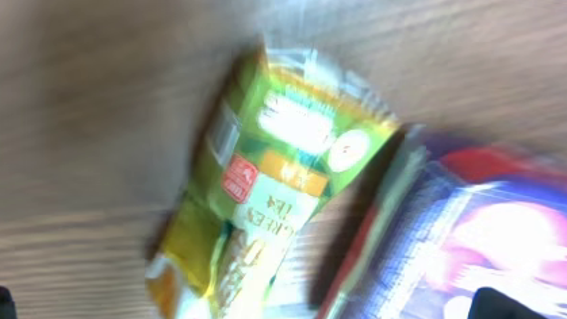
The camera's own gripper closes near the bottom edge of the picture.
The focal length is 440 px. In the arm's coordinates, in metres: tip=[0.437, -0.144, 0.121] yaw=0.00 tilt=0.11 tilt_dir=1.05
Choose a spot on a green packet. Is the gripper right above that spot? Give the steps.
Green packet: at (302, 127)
Spot straight below the gripper: (219, 166)
Error right in the image ≈ 0.030 m
Error up in the image ≈ 0.018 m
Image right, in the arm's axes = (cos(yaw), sin(yaw)) = (cos(0.00), sin(0.00)) = (1.000, 0.000)
Image up, in the arm's axes = (-sin(yaw), cos(yaw)) = (0.000, 1.000)
Move = error right × image right + error up × image up = 0.030 × (1.000, 0.000) + 0.018 × (0.000, 1.000) = (0.030, 0.018) m
Target = tip + move = (0.437, -0.144) + (0.030, 0.018) = (0.467, -0.126) m
Distance to move = √(0.030² + 0.018²) = 0.035 m
Lined up (within 0.02 m)? 0.035 ≥ 0.02, so no
